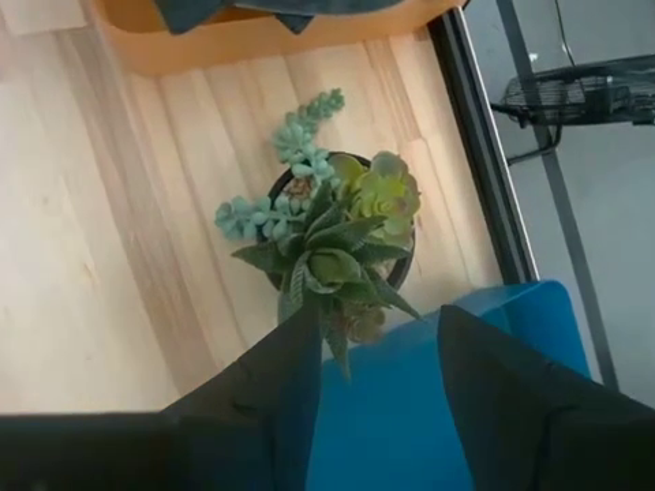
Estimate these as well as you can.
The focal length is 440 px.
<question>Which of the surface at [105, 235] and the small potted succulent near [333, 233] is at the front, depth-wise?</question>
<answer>For the surface at [105, 235] versus the small potted succulent near [333, 233], closer to the camera is the small potted succulent near [333, 233].</answer>
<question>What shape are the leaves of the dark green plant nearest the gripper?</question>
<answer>Its leaves are long and pointed, spreading out like a star.</answer>
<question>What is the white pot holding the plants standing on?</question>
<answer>The pot is black, not white, and it stands on a light wooden surface.</answer>
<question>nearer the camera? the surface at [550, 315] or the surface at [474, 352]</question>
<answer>In this photo, of the surface at [550, 315] and the surface at [474, 352], the one closer to the camera is the surface at [474, 352].</answer>
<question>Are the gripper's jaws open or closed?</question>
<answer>The gripper's jaws are open, with a gap between them.</answer>
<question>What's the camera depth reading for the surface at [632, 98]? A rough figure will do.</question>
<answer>The camera's distance to the surface at [632, 98] comes out to 42 inches.</answer>
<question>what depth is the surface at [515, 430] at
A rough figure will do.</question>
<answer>From the viewpoint of this photo, the surface at [515, 430] is 3 inches away.</answer>
